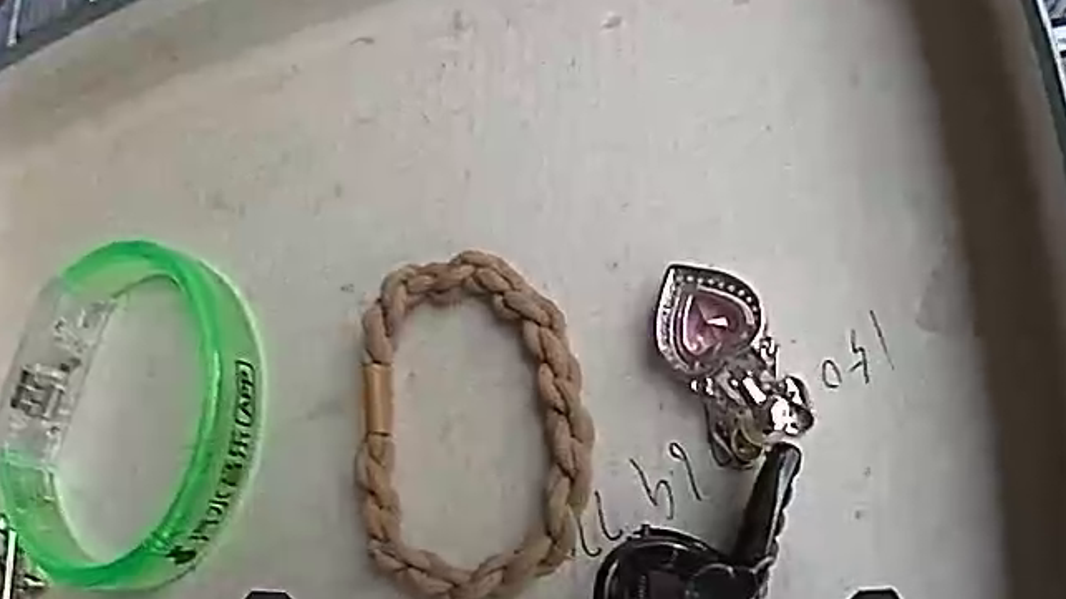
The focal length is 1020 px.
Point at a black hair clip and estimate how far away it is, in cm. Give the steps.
Position in the image: (662, 588)
Edges: (598, 577), (765, 591)
Size in pixels = sqrt((765 - 598)^2 + (591 - 577)^2) = 168 px
Physical size ≈ 2.3 cm
Depth = focal length * physical size / size in pixels = 1020 * 2.3 / 168 = 14.0 cm
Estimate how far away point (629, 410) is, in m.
0.169
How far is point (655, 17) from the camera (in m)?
0.186
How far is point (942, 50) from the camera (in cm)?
16.1
